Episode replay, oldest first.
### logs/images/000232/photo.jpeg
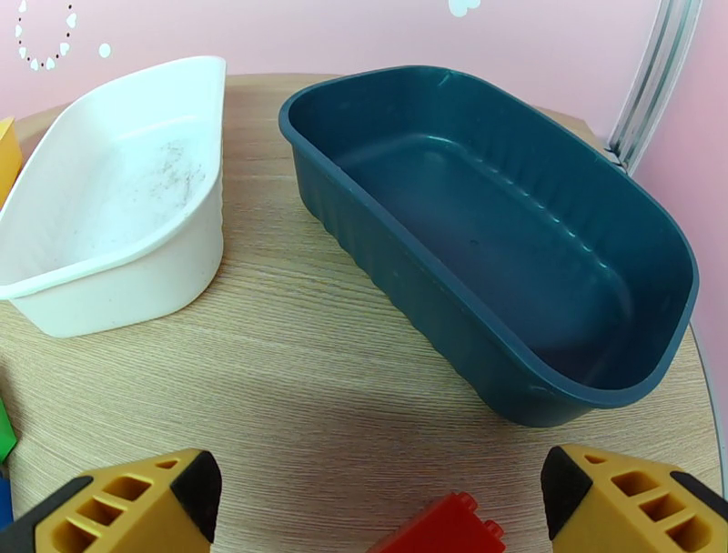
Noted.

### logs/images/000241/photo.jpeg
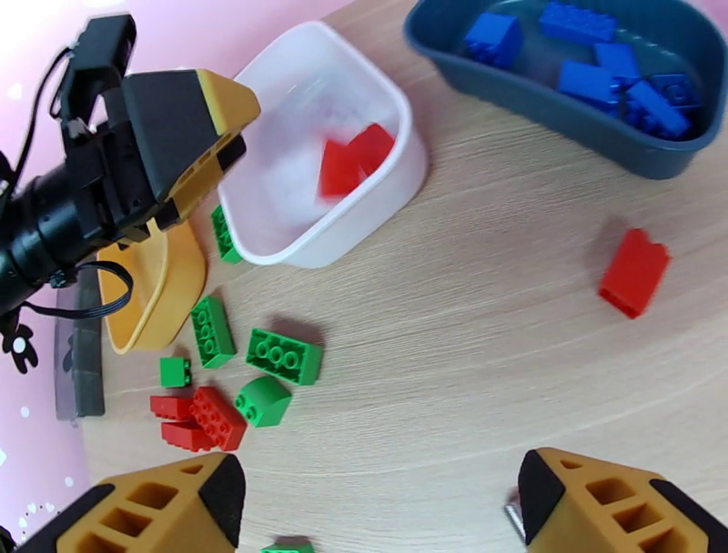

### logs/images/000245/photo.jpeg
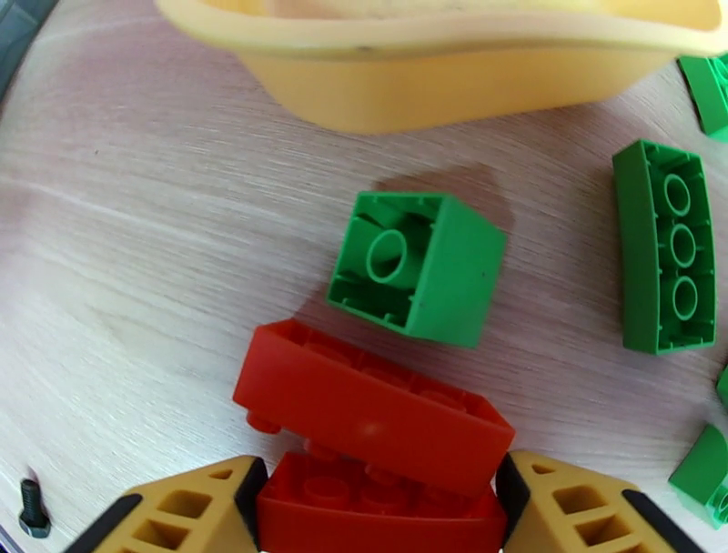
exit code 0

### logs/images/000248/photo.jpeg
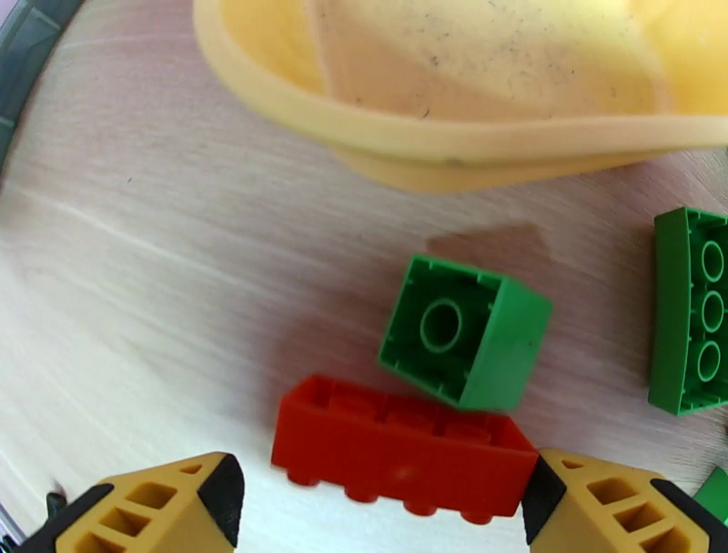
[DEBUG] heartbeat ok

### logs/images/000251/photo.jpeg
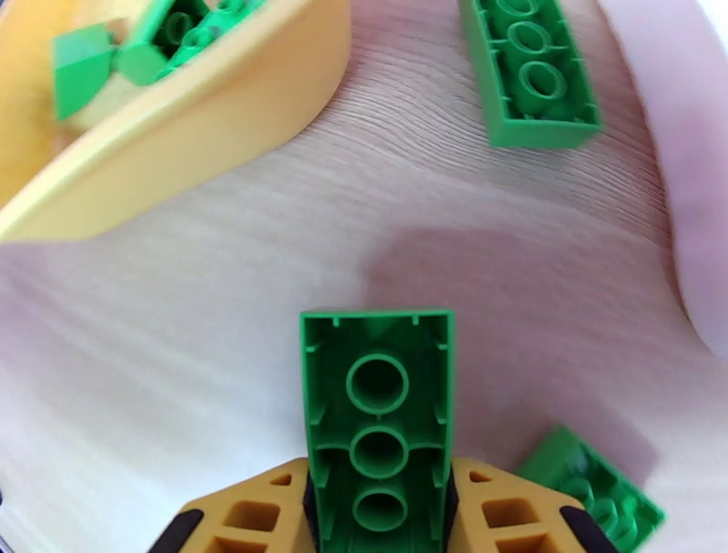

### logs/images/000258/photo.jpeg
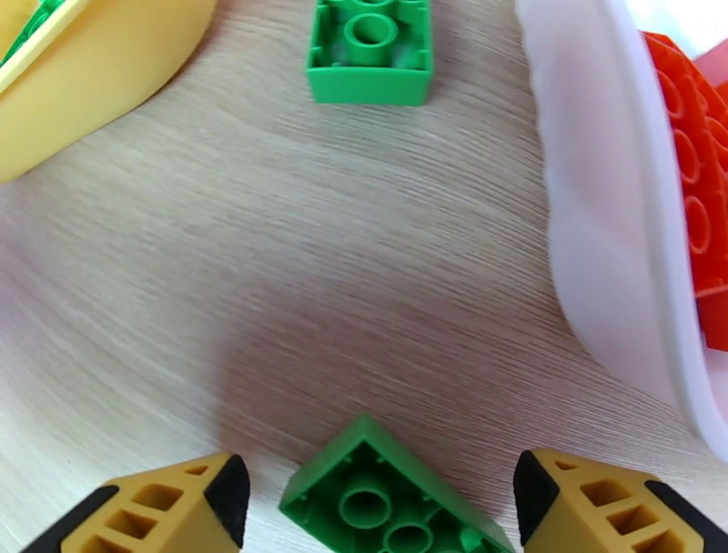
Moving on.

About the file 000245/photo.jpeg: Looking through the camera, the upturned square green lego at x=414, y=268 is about 3.4 inches away.
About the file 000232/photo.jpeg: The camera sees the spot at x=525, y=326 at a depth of 7.7 inches.
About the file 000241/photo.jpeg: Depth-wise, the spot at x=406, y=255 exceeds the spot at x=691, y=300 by 4.1 inches.
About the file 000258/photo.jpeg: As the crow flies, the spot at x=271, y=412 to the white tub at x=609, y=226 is 3.8 inches.
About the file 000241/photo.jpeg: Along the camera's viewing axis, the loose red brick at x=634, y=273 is 6.8 inches out.
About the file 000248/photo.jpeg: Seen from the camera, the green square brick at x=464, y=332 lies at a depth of 3.5 inches.
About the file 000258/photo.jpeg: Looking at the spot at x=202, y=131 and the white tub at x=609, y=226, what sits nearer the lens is the white tub at x=609, y=226.
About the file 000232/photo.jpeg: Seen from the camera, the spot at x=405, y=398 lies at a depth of 6.7 inches.
